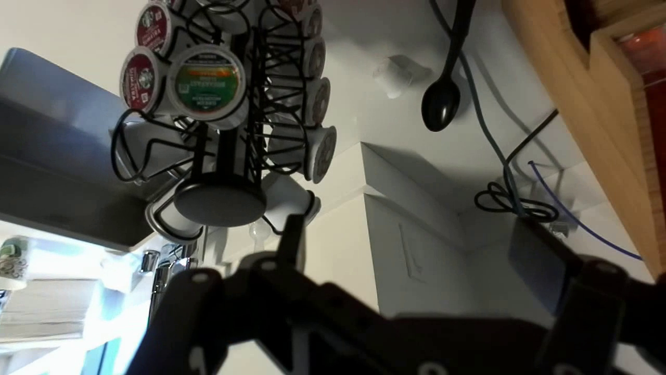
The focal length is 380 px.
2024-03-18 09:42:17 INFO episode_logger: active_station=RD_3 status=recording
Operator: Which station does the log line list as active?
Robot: RD_3
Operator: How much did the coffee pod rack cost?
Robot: The photo can't show what the rack cost, so I can't tell.
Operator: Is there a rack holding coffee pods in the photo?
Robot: Yes, there is.
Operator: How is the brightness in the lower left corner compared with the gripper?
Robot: The lower left corner is very bright and partly washed out, while the gripper is dark.
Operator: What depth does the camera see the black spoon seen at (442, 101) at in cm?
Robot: 62.8 cm.
